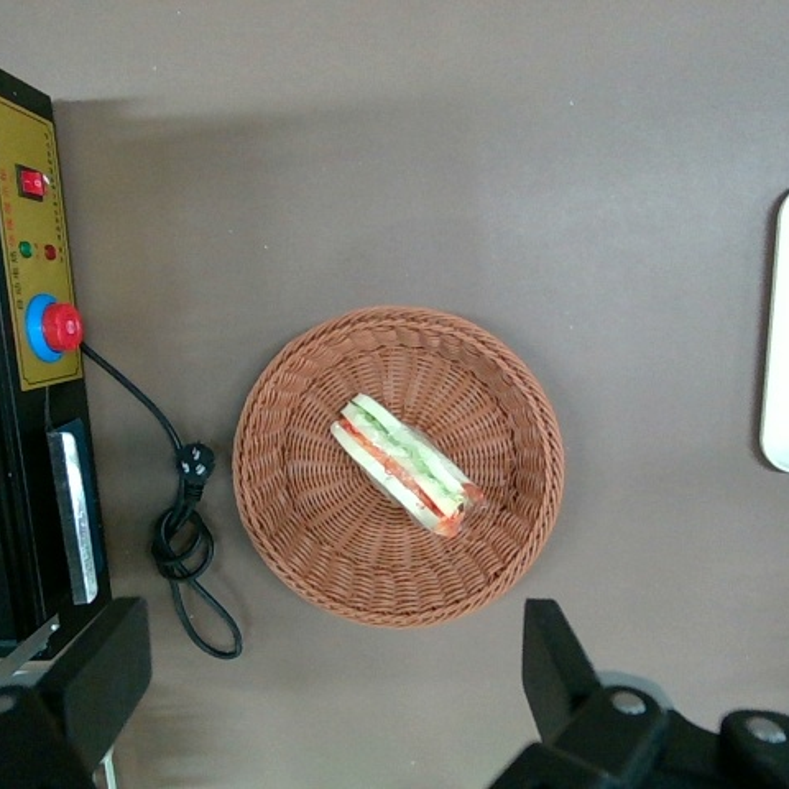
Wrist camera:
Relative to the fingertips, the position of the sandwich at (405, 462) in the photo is higher.
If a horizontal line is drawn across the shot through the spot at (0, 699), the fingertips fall above it.
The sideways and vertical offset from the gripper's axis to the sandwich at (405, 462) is 2.7 centimetres to the right and 5.5 centimetres down.
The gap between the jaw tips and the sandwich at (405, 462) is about 35.8 centimetres.
